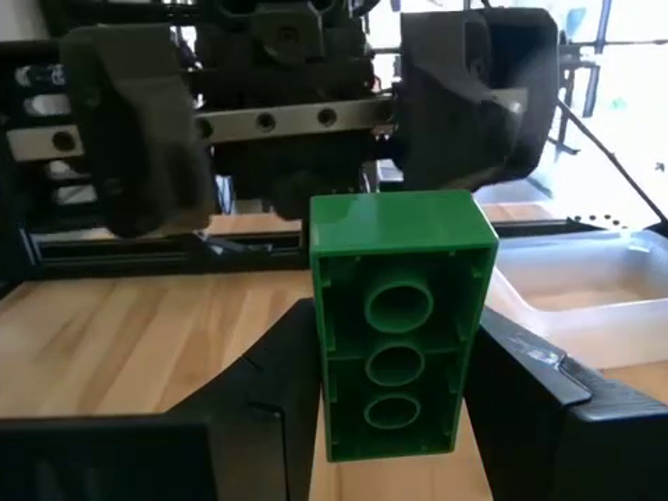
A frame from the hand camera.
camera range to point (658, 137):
341.5 cm
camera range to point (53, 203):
15.2 cm
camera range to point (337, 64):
15.3 cm
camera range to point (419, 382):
9.7 cm
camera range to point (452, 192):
8.5 cm
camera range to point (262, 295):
48.5 cm
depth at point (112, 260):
54.7 cm
